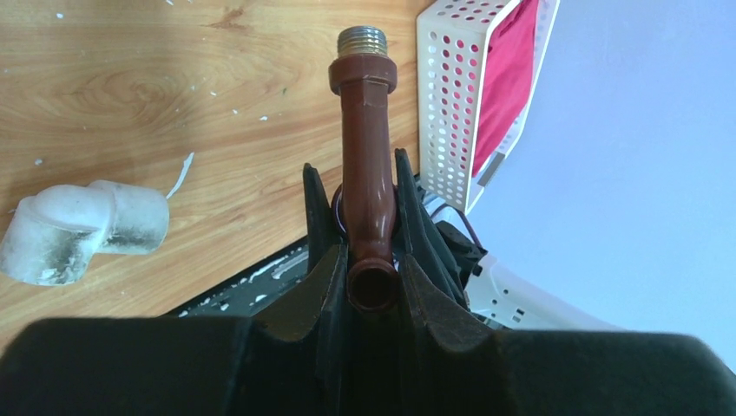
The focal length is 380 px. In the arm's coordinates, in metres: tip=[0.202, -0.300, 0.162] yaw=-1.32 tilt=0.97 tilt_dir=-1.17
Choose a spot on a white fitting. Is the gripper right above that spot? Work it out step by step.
White fitting: pixel (75, 221)
Where the gripper would land: (329, 234)
Gap right in the image ≈ -0.061 m
Gap up in the image ≈ -0.003 m
Image right, in the arm's axes = (cos(yaw), sin(yaw)) = (cos(-1.32), sin(-1.32)) = (0.248, -0.969)
Image up, in the arm's axes = (-sin(yaw), cos(yaw)) = (0.969, 0.248)
Move = gap right × image right + gap up × image up = -0.061 × (0.248, -0.969) + (-0.003) × (0.969, 0.248) = (-0.018, 0.058) m
Target = tip + move = (0.202, -0.300) + (-0.018, 0.058) = (0.184, -0.242) m
Length of the move = √((-0.018)² + 0.058²) = 0.061 m
Lined up (within 0.02 m)? 0.061 ≥ 0.02, so no
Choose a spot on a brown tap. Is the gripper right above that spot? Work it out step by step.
Brown tap: pixel (361, 68)
Where the gripper would land: (329, 234)
Gap right in the image ≈ 0.033 m
Gap up in the image ≈ 0.058 m
Image right, in the arm's axes = (cos(yaw), sin(yaw)) = (cos(-1.32), sin(-1.32)) = (0.248, -0.969)
Image up, in the arm's axes = (-sin(yaw), cos(yaw)) = (0.969, 0.248)
Move = gap right × image right + gap up × image up = 0.033 × (0.248, -0.969) + 0.058 × (0.969, 0.248) = (0.064, -0.018) m
Target = tip + move = (0.202, -0.300) + (0.064, -0.018) = (0.266, -0.318) m
Length of the move = √(0.064² + (-0.018)²) = 0.066 m
Lined up (within 0.02 m)? 0.066 ≥ 0.02, so no
